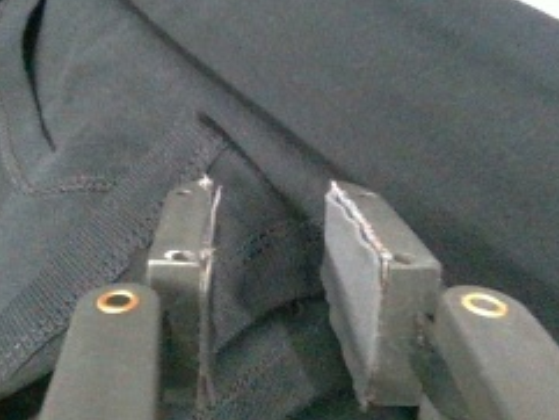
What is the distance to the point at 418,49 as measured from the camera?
0.478 ft

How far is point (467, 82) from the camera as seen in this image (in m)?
0.14

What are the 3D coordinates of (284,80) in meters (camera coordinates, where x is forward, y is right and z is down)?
(0.152, 0.001, -0.040)

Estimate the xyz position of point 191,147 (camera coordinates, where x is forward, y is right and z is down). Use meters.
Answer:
(0.135, -0.024, -0.017)

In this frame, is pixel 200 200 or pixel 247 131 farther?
pixel 247 131

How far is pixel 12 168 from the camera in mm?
155

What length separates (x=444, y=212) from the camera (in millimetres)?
131

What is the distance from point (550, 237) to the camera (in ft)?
0.41

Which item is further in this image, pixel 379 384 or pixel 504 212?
pixel 504 212

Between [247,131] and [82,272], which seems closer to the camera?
[82,272]

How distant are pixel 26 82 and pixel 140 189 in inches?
2.96

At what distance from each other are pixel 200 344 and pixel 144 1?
0.14 meters

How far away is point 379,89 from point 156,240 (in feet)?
0.30

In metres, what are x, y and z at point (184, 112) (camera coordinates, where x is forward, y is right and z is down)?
(0.151, -0.029, -0.030)

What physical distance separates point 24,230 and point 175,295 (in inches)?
3.67

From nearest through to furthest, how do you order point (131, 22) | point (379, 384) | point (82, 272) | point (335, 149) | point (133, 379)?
1. point (133, 379)
2. point (379, 384)
3. point (82, 272)
4. point (335, 149)
5. point (131, 22)

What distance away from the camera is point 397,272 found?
74mm

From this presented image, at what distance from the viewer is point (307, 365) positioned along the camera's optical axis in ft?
0.32

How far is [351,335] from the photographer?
0.290 feet

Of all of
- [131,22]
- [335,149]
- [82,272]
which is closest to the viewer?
[82,272]

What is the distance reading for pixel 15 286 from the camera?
0.13m

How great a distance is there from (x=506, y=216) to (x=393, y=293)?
0.07 meters

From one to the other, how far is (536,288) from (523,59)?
60 millimetres
